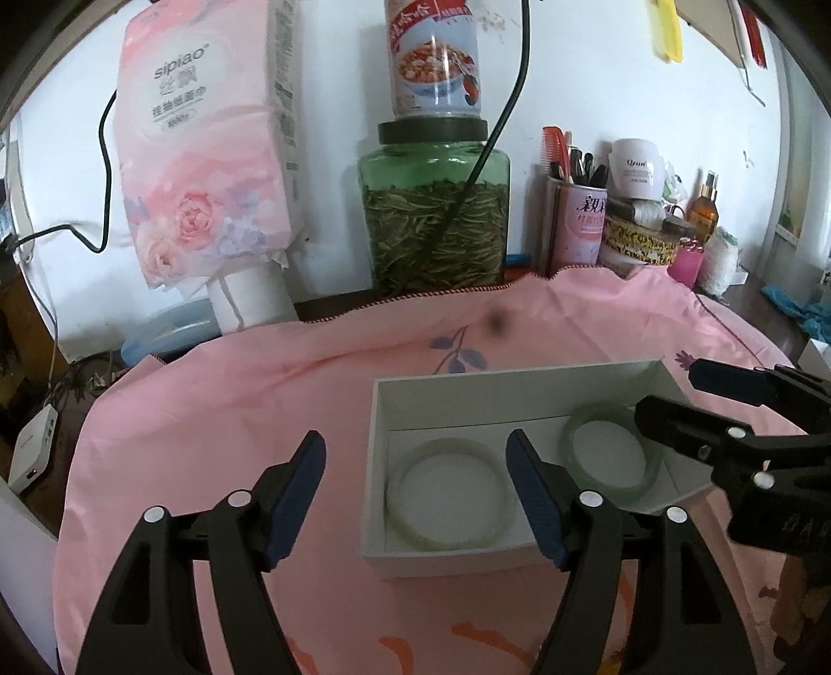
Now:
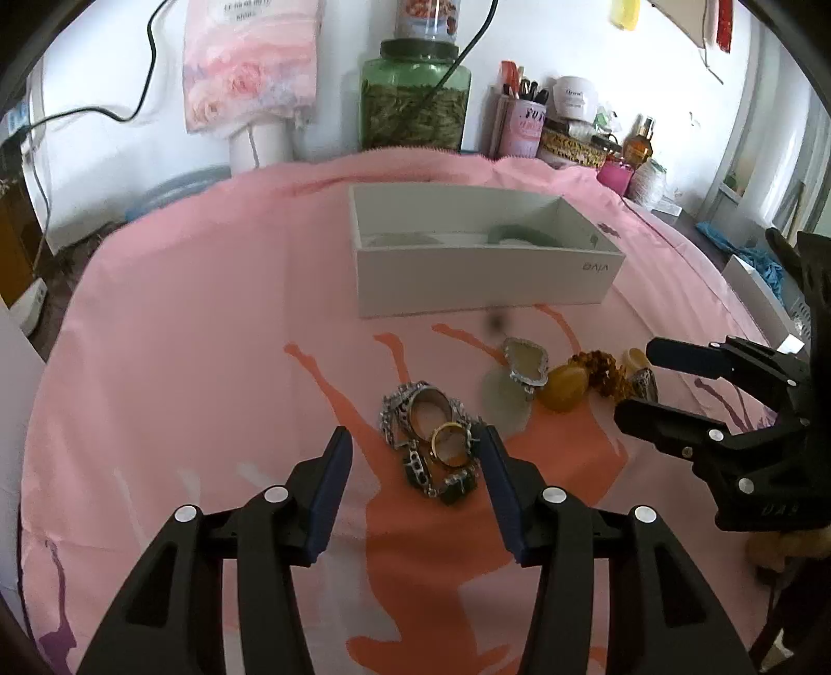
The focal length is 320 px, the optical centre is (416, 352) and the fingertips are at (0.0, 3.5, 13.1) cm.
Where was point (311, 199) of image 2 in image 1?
[305, 383]
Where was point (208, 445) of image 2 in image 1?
out of view
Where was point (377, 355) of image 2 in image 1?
[384, 665]
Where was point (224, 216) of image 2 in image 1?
[210, 394]
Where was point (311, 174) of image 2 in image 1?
[300, 348]
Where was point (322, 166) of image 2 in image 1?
[317, 332]
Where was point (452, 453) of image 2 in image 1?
out of view
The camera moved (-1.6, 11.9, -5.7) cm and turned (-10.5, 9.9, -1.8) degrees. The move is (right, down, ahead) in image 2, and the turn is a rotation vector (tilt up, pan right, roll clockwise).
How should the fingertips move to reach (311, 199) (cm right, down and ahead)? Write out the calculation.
Match in image 1: (305, 383)
Lens distortion: too large to triangulate
Depth by eye: about 25.3 cm
Right of the camera: about -9.5 cm
Down from the camera: about -13.8 cm
From the fingertips = (right, down, depth) - fingertips = (-9.5, -13.8, 25.3) - (0.0, 3.5, 13.1) = (-9.5, -17.3, 12.2) cm
If I closed now, would that point be between the fingertips? no
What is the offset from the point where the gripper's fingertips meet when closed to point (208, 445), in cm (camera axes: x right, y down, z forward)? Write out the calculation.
Match in image 1: out of view, so can't triangulate
Depth by eye: about 12.3 cm
Right of the camera: about -9.9 cm
Down from the camera: about 4.4 cm
From the fingertips = (right, down, depth) - fingertips = (-9.9, 4.4, 12.3) - (0.0, 3.5, 13.1) = (-9.9, 0.9, -0.8) cm
If I closed now, would that point be between the fingertips? no
